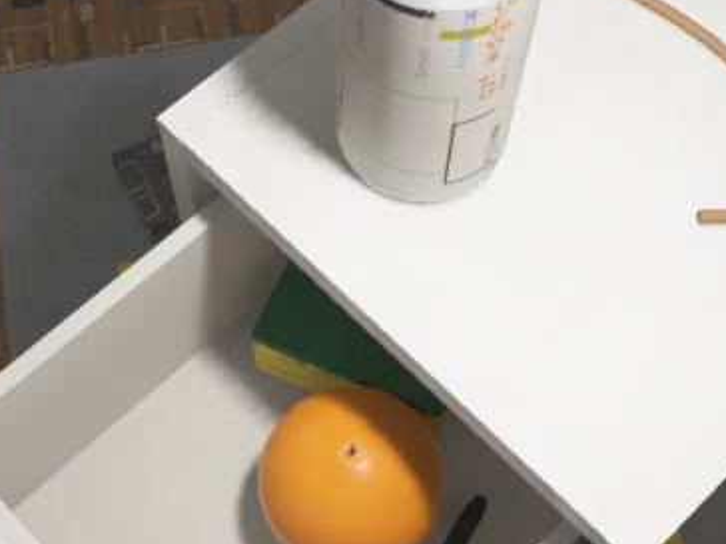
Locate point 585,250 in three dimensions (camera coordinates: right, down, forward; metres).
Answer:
(0.083, -0.008, 0.473)

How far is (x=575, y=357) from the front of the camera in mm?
453

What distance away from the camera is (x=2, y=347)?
211.4 centimetres

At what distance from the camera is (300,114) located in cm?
49.6

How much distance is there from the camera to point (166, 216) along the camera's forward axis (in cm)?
112.9

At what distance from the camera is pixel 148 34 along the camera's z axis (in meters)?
2.40

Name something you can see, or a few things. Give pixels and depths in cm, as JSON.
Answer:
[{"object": "can", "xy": [435, 14], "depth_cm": 37.6}, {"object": "plug", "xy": [457, 539], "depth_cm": 55.9}]

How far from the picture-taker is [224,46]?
1.24 meters

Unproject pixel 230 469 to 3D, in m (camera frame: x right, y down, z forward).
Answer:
(-0.062, 0.092, 0.580)

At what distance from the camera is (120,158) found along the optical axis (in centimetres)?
115.5

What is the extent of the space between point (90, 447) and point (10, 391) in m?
0.10

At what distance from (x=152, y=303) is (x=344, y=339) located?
0.09 meters

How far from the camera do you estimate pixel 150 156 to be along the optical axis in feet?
3.79
